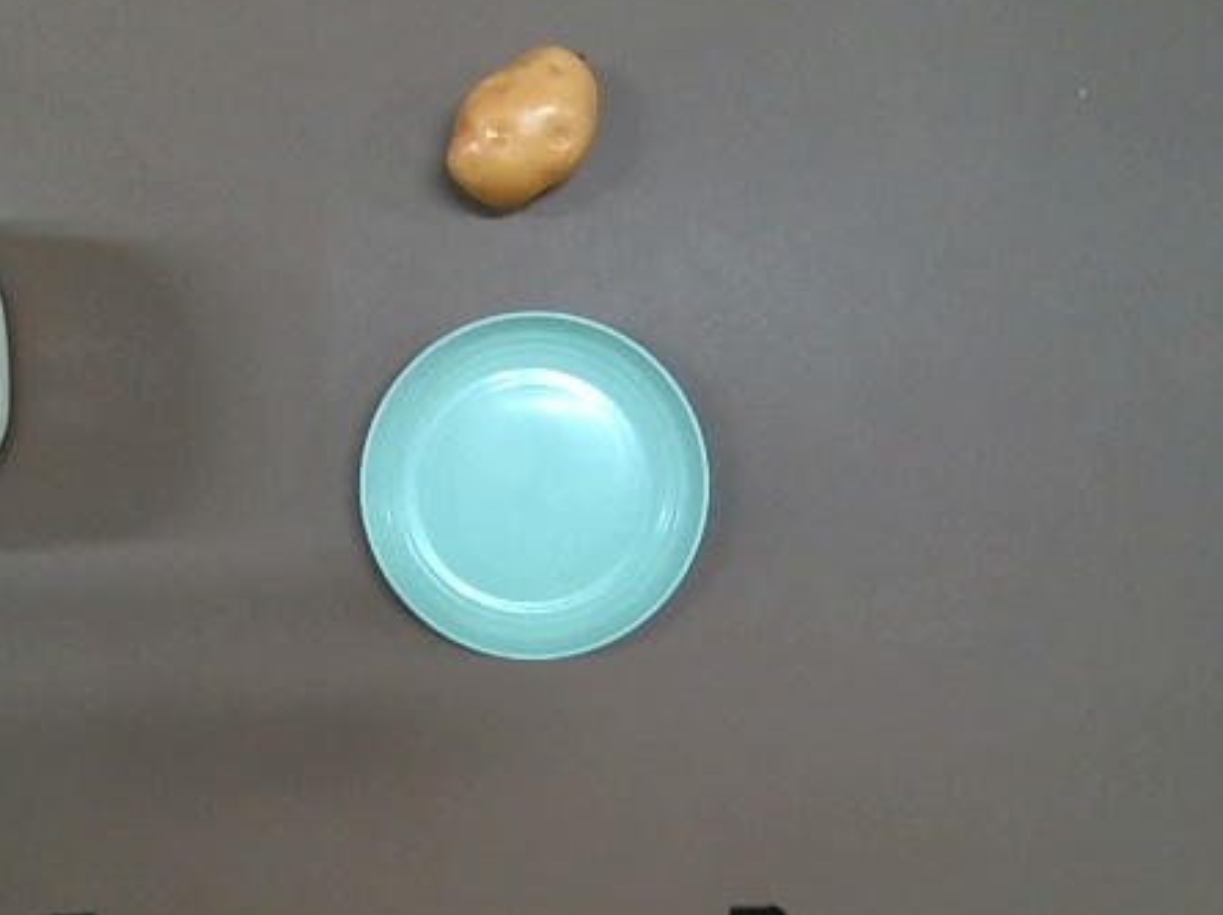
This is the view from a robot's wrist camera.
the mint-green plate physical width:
19.8 centimetres
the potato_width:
8.8 centimetres
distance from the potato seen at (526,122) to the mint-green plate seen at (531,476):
19.4 centimetres
